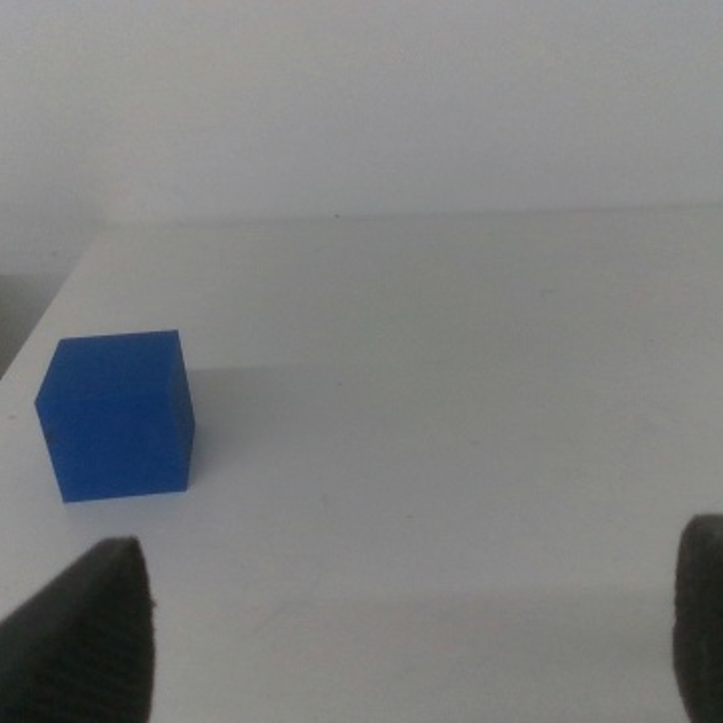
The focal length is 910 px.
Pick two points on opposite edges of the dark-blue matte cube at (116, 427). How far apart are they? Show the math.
Physical size ≈ 6.9 cm
Opposite edges: (107, 337), (123, 494)
Apparent size = sqrt((123 - 107)^2 + (494 - 337)^2) = 158 px
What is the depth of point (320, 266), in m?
0.576
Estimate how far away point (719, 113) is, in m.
0.592
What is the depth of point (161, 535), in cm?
36.5
